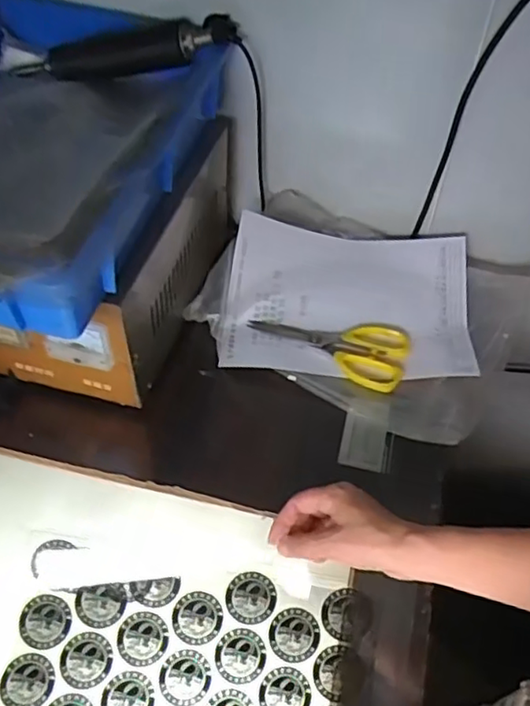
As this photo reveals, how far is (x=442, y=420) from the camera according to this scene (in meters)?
0.644

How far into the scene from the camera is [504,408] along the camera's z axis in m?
0.949

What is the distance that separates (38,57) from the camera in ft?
2.361

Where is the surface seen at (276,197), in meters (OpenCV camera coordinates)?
(0.016, -0.195, 0.808)

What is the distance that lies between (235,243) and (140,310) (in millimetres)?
136

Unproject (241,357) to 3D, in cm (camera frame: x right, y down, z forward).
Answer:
(-2.6, 0.6, 71.1)

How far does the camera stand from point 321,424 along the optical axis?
2.200ft

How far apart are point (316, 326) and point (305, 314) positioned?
0.020 meters

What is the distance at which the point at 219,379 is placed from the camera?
69.0 cm

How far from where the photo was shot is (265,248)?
2.510ft

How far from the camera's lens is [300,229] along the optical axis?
78.4cm

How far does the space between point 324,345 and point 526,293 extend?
0.839 ft

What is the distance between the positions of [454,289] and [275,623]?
1.504 feet

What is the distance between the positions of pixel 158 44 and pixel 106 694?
61.0 centimetres

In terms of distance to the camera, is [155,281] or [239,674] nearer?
[239,674]

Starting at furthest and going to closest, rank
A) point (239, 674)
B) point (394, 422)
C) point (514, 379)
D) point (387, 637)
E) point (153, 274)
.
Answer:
point (514, 379)
point (153, 274)
point (394, 422)
point (387, 637)
point (239, 674)

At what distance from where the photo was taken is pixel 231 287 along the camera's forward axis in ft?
2.461

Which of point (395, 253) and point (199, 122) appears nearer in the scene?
point (199, 122)

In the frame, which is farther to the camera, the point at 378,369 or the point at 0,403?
the point at 378,369

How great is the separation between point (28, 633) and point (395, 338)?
0.479 meters

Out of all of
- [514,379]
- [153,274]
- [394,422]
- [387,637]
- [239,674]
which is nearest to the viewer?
[239,674]

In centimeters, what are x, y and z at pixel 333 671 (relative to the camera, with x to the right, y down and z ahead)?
(5.5, 25.7, 49.1)

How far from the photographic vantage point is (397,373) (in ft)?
2.308
